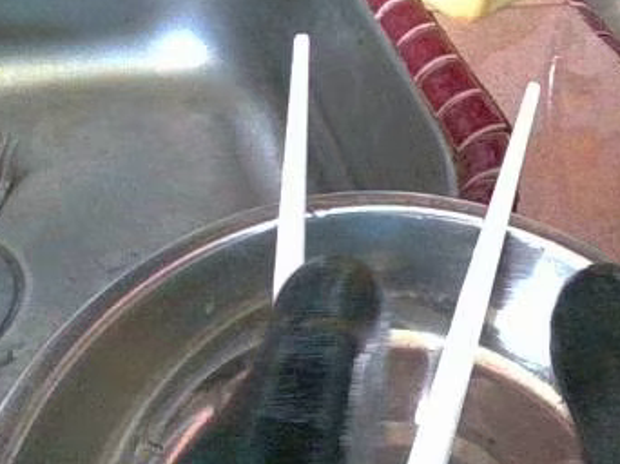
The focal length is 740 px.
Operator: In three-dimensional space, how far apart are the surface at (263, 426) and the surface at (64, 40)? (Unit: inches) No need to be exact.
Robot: Around 16 in.
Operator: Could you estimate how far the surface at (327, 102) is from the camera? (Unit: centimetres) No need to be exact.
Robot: Around 34 cm.
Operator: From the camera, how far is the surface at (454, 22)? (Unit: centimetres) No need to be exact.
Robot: Around 26 cm.
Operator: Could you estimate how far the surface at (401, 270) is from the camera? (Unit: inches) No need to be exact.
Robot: Around 7 in.
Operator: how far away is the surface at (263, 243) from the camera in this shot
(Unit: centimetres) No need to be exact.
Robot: Around 16 cm.
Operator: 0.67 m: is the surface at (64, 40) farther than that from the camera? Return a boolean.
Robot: False
